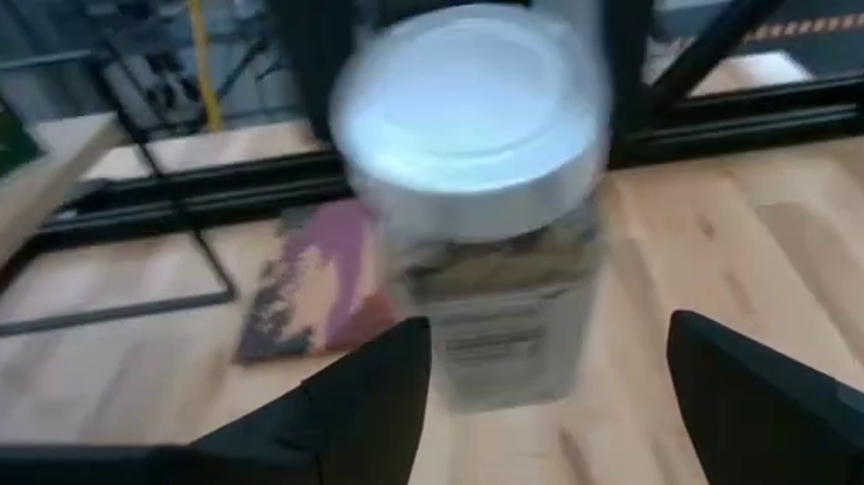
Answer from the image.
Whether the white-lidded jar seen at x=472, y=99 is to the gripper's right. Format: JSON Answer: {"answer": false}
